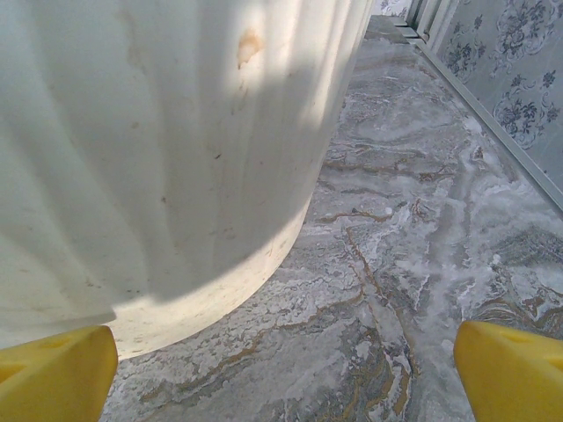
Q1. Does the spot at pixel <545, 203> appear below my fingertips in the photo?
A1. No.

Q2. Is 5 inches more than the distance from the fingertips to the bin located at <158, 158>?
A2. Yes.

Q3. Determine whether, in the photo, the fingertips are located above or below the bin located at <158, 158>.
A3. Below.

